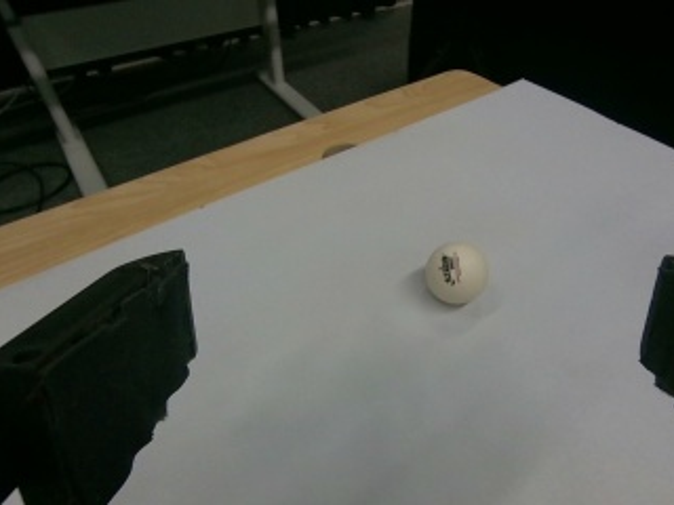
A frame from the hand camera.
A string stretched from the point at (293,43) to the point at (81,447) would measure 93 inches.
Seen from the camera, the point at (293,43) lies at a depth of 86 inches.
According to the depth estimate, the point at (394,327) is 11 inches from the camera.
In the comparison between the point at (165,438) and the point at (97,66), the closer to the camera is the point at (165,438).
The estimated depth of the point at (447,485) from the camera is 9 inches.
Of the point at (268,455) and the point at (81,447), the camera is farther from the point at (268,455).
